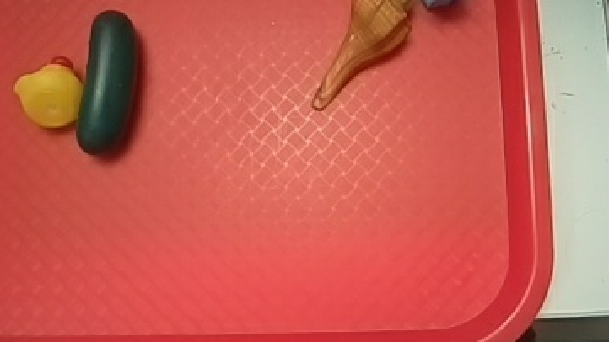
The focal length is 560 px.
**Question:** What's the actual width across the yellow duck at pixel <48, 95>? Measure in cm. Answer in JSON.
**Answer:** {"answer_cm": 3.4}

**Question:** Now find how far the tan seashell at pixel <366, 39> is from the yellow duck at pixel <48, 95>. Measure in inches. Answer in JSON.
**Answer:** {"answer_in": 6.6}

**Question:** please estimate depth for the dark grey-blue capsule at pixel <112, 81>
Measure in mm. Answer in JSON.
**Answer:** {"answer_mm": 282}

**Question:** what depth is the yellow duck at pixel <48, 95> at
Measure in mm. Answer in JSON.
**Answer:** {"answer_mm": 283}

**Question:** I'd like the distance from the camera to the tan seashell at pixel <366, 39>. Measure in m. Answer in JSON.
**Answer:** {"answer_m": 0.289}

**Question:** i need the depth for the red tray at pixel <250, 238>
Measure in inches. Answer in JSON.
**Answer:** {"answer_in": 11.5}

